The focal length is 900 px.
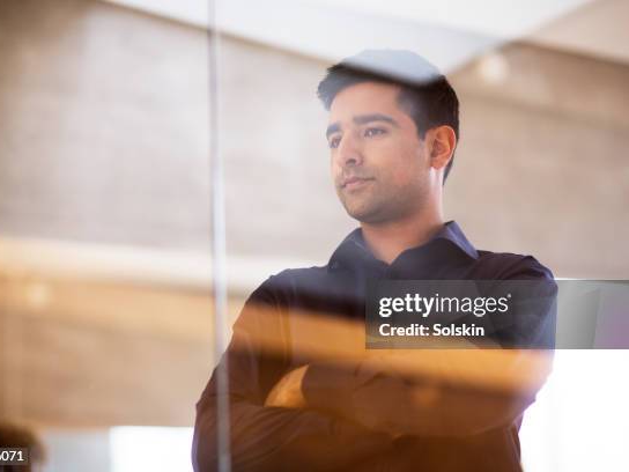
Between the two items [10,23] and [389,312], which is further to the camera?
[10,23]

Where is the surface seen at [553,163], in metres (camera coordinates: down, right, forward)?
(-0.20, 0.65, 2.47)

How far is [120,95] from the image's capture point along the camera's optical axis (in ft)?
8.66

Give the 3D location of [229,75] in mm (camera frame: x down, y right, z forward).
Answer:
(-459, -243, 2583)

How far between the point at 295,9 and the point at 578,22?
843mm

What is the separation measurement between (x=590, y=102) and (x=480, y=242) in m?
0.59

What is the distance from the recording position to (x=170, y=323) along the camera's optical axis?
97.7 inches

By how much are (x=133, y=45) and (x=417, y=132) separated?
0.93 m

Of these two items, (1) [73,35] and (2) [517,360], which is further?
(1) [73,35]

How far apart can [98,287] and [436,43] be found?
117 cm

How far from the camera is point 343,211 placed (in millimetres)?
2324

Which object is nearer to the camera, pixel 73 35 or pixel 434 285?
pixel 434 285

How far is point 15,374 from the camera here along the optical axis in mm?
2374

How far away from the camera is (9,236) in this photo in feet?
8.42

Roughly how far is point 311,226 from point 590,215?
76cm

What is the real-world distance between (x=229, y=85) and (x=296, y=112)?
0.25m

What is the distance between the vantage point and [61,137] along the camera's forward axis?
2.62 meters

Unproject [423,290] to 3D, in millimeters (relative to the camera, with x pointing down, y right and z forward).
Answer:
(137, 272, 2250)

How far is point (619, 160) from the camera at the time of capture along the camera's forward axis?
8.25 feet

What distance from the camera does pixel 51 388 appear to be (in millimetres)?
2354

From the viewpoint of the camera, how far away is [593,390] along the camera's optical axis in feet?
7.38
